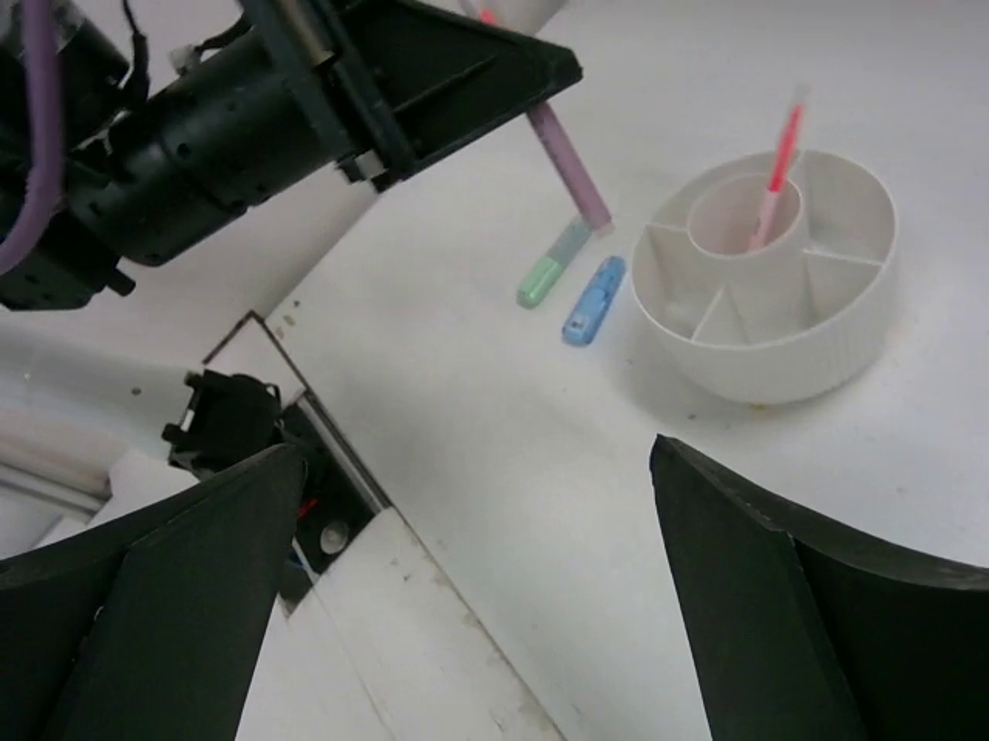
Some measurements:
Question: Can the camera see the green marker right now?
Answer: Yes.

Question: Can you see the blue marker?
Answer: Yes.

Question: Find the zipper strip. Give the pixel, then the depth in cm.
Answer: I can't see the zipper strip here.

